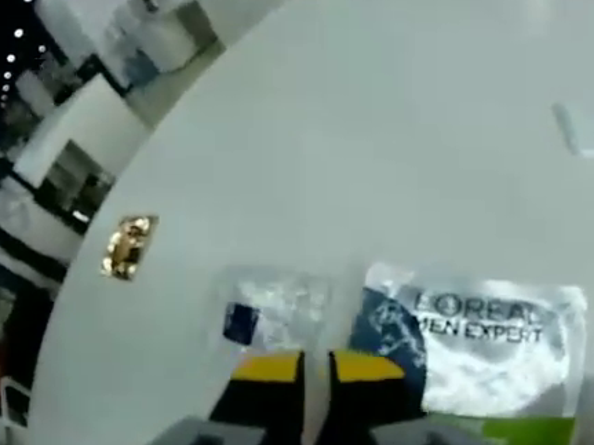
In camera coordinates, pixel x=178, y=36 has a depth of 99.9 in.
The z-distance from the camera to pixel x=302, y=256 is 6.2 in.
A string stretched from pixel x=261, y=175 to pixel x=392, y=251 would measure 4.3 in.
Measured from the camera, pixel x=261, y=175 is 8.1 in away.
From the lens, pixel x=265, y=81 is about 11.3 in away.
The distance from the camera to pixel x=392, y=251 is 5.5 in.
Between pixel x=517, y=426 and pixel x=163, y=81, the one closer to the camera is pixel x=517, y=426.
